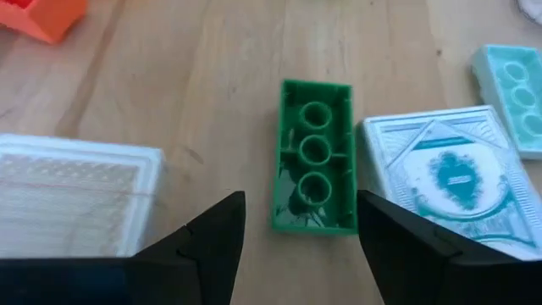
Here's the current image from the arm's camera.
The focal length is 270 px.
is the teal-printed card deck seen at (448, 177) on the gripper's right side Yep.
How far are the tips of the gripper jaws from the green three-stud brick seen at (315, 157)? ~2.0 centimeters.
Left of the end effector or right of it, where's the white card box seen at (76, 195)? Left.
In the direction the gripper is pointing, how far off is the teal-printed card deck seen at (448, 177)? ~0.6 centimeters.
